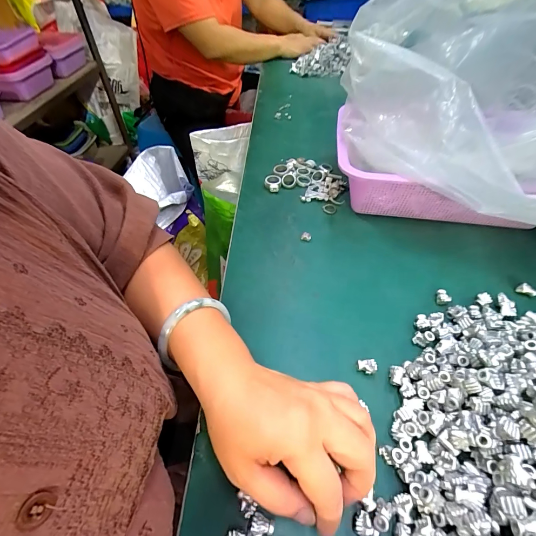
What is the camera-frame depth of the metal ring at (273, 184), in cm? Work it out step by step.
Opposite edges: (273, 174), (273, 193)
Actual size across the view ≈ 3.0 cm
Size in pixels = 193 - 174 = 19 px
Focal length ≈ 300 px
Depth = focal length · actual size / size in pixels = 300 · 3.0 / 19 = 47.4 cm
